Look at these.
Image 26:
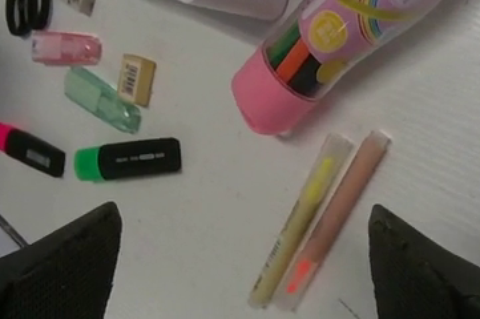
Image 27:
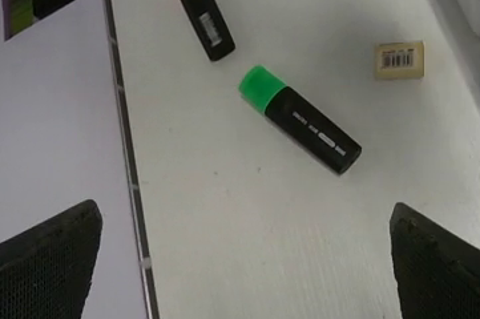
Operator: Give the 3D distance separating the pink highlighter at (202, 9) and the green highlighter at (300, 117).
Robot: 137 mm
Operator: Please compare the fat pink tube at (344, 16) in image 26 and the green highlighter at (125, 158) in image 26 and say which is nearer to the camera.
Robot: the fat pink tube
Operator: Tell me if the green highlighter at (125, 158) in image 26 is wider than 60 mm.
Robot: no
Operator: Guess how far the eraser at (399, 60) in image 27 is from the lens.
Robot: 349 mm
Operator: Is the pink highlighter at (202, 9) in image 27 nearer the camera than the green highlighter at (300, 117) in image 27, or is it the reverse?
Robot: the green highlighter
